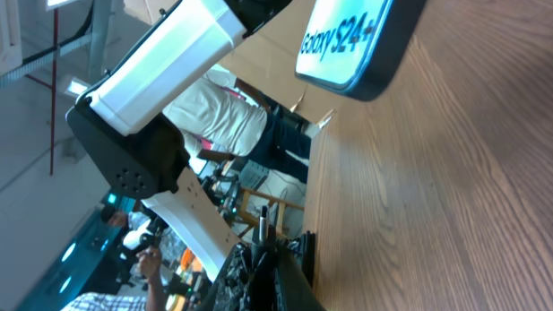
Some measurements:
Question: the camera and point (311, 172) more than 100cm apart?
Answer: No.

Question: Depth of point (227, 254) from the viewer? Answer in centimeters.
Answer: About 42.0cm.

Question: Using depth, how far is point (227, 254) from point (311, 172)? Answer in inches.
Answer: About 16.1in.

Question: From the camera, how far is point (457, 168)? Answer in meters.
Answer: About 0.370m.

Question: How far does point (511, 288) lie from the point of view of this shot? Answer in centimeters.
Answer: About 25.8cm.

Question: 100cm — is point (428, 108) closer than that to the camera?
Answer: Yes.

